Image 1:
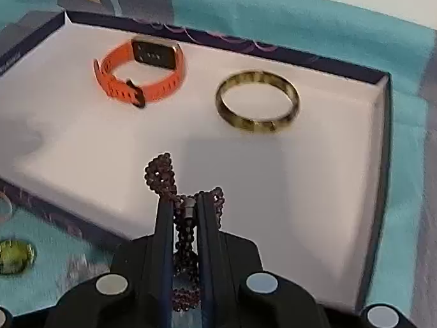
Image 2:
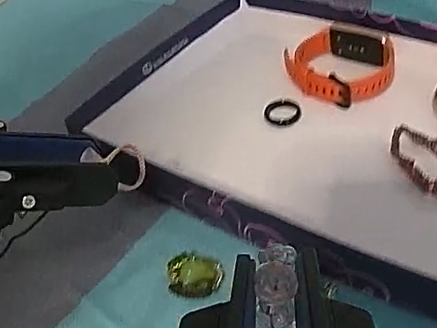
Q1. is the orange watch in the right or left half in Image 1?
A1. left

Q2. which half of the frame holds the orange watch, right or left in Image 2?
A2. right

